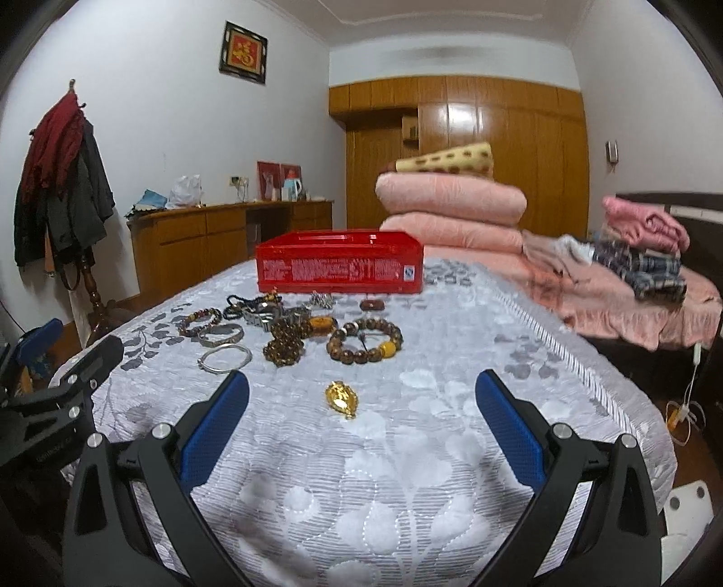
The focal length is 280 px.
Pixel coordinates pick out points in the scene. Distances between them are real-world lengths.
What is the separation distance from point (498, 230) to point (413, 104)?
2.956 meters

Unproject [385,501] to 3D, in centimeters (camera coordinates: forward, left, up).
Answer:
(10.2, -1.1, -9.4)

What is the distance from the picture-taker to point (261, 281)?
0.391m

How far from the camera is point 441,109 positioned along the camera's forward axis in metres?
2.850

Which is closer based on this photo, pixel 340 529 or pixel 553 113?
pixel 340 529

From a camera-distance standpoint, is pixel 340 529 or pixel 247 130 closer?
pixel 340 529

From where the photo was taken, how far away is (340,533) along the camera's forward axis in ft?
0.284

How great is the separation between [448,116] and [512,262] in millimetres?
2938

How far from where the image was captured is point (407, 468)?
118mm

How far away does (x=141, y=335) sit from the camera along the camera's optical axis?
0.794 ft

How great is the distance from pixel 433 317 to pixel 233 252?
1868 millimetres

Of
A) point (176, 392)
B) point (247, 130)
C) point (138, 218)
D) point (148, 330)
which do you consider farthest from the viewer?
point (247, 130)

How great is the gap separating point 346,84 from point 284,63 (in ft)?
3.706

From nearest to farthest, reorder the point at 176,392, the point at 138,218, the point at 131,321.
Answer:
1. the point at 176,392
2. the point at 131,321
3. the point at 138,218

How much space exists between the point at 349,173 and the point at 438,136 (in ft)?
5.276

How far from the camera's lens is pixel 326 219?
9.796ft

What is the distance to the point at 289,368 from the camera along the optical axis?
0.209 meters

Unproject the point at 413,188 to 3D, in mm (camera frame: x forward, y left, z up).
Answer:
(1073, -210, 442)

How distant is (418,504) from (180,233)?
70.72 inches

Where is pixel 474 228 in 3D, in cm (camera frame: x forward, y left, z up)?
(103.9, -45.4, 27.6)

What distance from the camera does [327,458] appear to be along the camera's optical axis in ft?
0.412

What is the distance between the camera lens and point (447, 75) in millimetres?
2648
